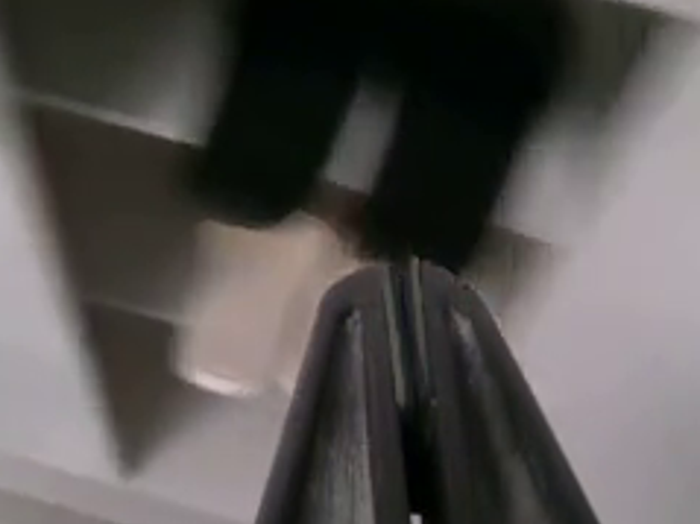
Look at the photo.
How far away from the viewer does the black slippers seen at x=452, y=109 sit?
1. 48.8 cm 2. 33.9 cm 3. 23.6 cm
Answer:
1.
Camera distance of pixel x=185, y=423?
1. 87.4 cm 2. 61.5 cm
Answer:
1.
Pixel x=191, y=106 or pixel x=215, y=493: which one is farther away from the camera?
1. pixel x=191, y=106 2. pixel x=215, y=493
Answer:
2.
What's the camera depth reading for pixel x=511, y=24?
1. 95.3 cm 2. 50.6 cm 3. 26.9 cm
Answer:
2.
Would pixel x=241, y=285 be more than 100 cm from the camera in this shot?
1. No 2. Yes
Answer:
1.
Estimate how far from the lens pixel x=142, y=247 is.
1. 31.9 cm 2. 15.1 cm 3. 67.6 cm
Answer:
3.
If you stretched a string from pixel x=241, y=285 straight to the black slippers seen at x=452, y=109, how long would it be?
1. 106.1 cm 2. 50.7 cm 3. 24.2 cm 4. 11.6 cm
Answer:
3.
